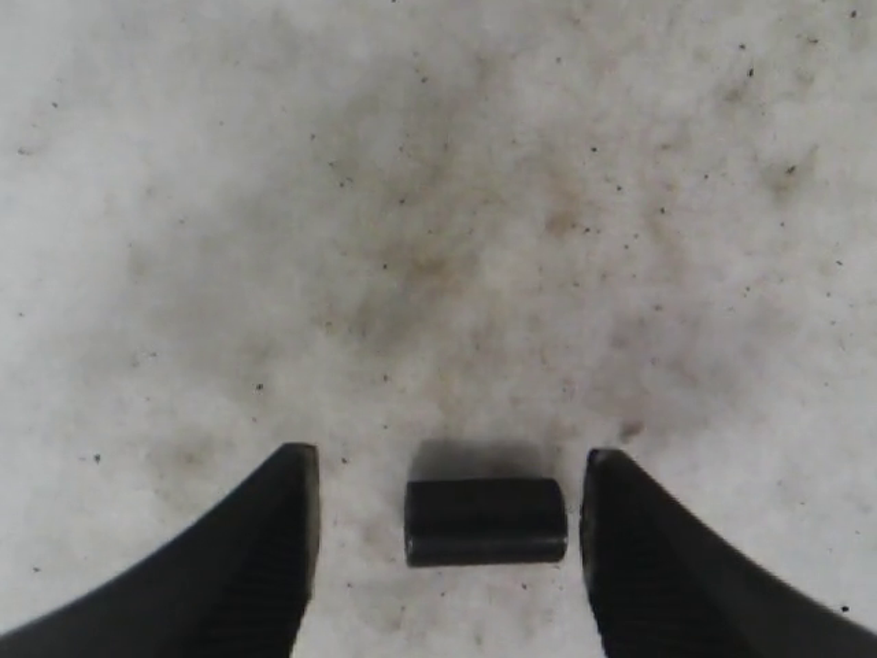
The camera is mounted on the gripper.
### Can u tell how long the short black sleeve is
~3.4 cm

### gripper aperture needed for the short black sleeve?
~1.8 cm

